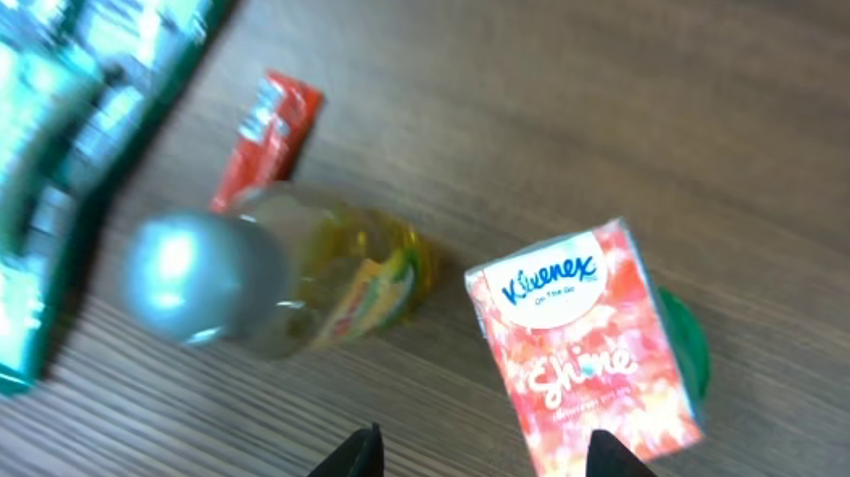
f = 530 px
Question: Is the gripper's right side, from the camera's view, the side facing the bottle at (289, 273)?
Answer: no

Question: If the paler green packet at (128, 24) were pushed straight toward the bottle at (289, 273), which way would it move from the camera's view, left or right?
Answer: right

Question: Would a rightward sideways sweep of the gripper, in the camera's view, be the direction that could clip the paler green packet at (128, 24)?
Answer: no

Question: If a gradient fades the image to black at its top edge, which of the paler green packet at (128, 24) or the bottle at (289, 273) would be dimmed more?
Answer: the paler green packet

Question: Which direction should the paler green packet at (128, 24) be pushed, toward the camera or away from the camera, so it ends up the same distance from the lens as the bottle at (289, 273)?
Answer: toward the camera

